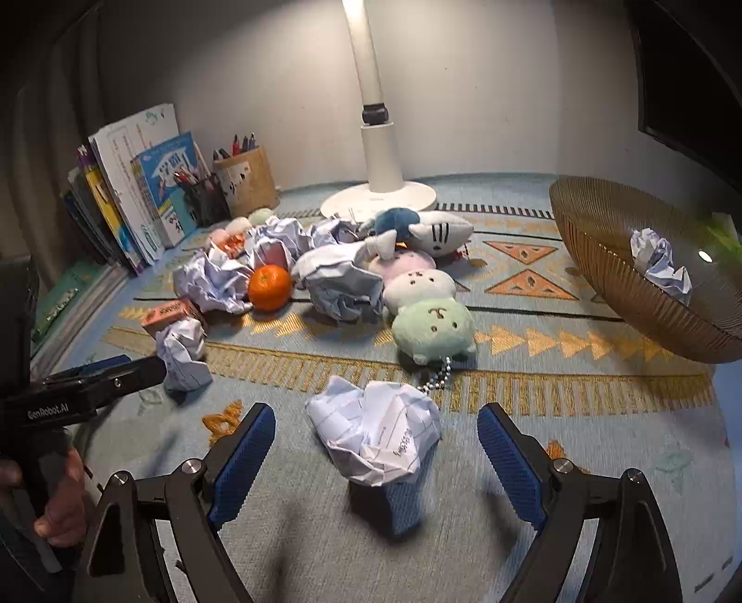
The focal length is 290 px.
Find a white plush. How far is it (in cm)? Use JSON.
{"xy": [416, 285], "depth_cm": 18.7}
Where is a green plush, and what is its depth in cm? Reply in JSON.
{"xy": [429, 329], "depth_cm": 16.2}
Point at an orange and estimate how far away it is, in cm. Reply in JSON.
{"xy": [269, 290], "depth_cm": 22.1}
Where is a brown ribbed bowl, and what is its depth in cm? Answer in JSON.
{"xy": [596, 214], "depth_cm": 23.7}
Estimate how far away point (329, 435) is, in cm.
13.6
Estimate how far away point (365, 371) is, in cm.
18.2
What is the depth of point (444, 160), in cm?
38.4
